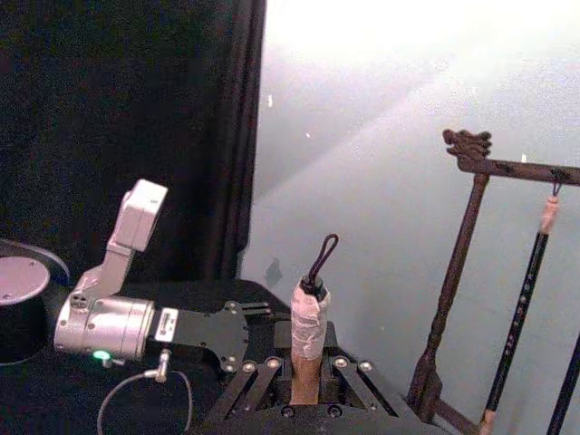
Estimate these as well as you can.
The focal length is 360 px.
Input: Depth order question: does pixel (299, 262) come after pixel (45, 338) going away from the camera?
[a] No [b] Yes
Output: b
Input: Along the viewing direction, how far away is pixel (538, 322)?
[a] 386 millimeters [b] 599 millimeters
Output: a
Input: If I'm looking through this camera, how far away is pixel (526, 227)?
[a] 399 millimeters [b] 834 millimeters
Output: a
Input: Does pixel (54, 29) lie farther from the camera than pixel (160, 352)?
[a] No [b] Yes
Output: b
